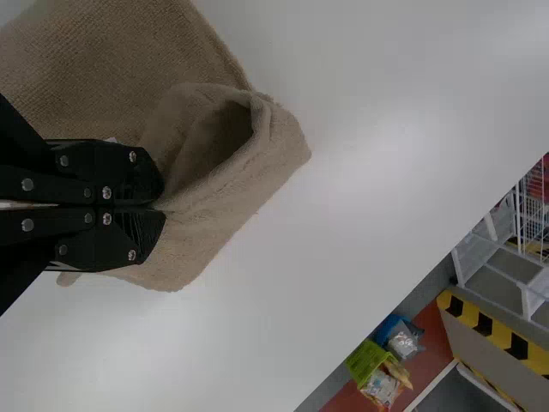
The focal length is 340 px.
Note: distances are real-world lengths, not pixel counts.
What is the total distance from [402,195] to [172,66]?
34.4cm

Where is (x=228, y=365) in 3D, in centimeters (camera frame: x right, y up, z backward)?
(-6.3, -20.4, -42.4)

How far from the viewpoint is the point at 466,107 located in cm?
47.8

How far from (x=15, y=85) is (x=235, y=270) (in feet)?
0.84

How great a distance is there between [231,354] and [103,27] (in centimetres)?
36.9

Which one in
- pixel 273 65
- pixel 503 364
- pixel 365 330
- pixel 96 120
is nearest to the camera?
pixel 96 120

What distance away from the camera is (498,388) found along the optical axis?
7.489 ft

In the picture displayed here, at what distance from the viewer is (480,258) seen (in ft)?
6.81

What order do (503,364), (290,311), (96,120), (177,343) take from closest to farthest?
(96,120), (177,343), (290,311), (503,364)

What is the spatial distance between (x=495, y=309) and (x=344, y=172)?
6.748 ft

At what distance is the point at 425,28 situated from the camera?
0.40 m

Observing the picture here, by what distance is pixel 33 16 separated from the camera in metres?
0.23

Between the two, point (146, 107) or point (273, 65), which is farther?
point (273, 65)

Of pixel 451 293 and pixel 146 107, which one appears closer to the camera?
pixel 146 107

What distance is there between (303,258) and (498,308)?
204.3cm

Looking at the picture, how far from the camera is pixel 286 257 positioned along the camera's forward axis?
41.1 centimetres

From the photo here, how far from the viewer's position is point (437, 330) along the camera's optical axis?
239.3 cm

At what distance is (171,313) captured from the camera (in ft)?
1.19

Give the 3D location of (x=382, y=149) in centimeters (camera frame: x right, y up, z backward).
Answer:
(13.2, 6.9, -43.0)

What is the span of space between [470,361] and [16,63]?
9.680ft

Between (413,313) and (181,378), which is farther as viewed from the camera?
(413,313)

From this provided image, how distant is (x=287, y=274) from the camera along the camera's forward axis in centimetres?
42.2

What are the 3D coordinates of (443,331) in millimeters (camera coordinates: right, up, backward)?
(1204, -932, -2440)
